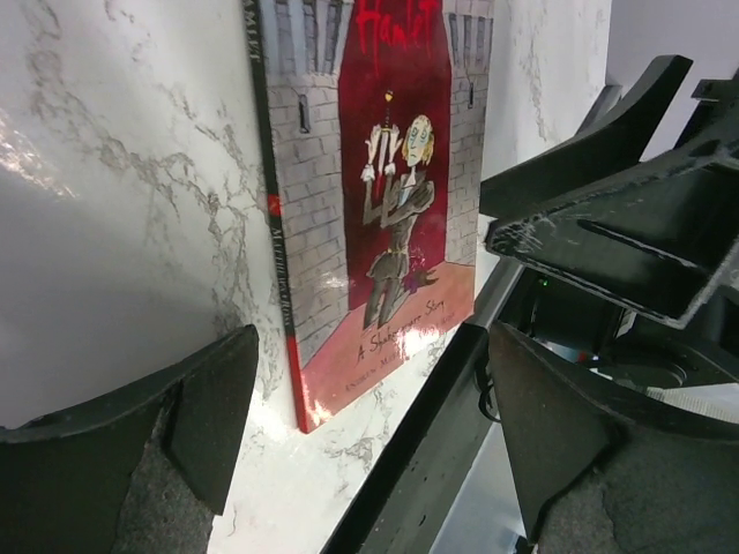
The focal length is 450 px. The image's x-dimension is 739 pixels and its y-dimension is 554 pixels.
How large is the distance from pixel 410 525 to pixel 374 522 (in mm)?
53

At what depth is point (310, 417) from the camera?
0.18 m

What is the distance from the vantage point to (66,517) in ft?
0.20

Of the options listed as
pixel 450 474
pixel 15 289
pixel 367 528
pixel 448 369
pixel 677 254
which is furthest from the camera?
pixel 450 474

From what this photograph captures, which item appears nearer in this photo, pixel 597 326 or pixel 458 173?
pixel 458 173

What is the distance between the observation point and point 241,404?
0.13 meters

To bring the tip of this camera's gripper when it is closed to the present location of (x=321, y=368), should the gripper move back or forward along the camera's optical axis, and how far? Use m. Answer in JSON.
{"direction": "forward", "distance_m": 0.033}

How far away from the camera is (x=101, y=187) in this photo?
4.11 inches

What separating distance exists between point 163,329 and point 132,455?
5.8 cm

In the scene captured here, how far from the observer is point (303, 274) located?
0.526ft

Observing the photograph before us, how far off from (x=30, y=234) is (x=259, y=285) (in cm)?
6.6

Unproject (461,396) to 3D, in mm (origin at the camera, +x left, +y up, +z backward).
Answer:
(-62, -86, -330)

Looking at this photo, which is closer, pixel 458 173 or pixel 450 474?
pixel 458 173

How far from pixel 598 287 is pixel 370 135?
107mm

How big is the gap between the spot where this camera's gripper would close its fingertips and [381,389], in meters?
0.10

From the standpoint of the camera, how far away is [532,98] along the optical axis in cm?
31.0

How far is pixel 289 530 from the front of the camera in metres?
0.20

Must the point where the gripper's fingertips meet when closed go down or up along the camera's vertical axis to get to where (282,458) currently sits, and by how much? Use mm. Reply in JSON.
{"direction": "down", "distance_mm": 55}

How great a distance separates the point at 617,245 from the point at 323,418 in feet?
0.45

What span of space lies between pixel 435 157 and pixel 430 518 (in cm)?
26.9

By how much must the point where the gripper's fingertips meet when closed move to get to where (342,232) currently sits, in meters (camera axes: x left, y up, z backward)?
(0.011, 0.036, -0.019)

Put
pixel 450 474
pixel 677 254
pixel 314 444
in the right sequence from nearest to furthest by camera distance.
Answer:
pixel 677 254 → pixel 314 444 → pixel 450 474

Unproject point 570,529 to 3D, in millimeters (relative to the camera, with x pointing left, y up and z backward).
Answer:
(-37, -48, -86)

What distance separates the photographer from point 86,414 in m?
0.08

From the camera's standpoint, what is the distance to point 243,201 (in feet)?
0.45

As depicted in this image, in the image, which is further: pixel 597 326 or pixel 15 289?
pixel 597 326

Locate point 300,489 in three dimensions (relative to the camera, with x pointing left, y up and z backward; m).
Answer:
(0.034, -0.094, -0.200)
